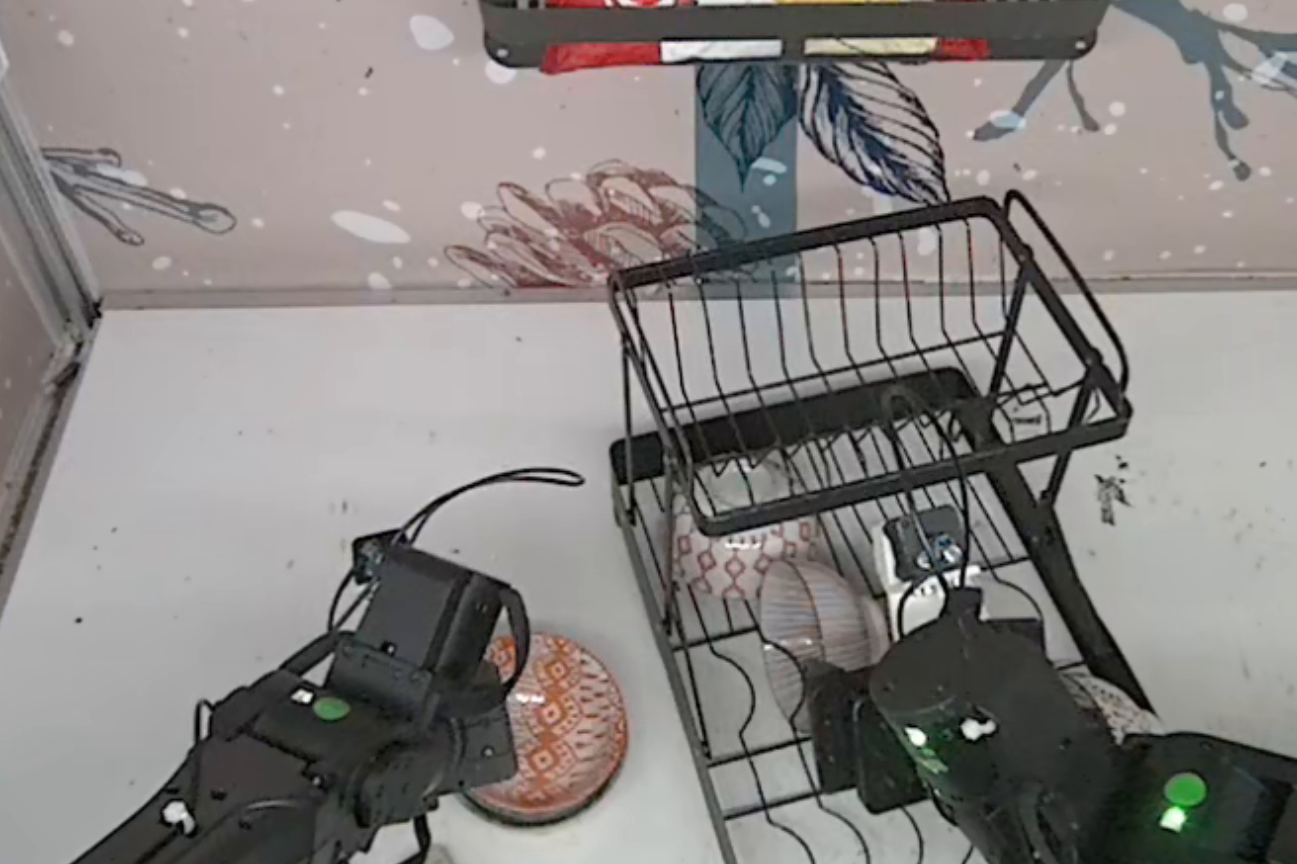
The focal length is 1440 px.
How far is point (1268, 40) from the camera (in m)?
1.103
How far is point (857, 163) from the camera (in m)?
1.195
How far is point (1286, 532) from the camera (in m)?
1.084
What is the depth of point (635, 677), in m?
0.992
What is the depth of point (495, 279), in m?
1.269
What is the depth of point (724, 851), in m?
0.885
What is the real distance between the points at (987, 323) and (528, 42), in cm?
35.1
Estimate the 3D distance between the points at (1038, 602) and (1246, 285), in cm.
43.9
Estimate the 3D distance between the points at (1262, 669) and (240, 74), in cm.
87.2
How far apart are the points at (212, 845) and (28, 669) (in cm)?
55.5
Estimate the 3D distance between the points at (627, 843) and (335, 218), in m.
0.594
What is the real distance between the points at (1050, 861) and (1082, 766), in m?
0.041
